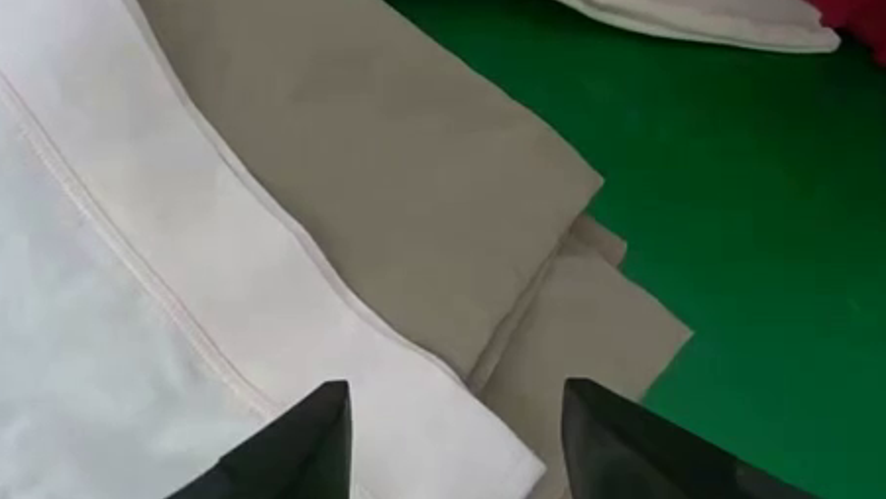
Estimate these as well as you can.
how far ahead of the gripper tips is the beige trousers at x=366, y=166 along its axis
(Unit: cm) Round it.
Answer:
around 12 centimeters
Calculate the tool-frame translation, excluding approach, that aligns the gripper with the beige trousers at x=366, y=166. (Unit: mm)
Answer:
left: 24 millimeters / up: 24 millimeters
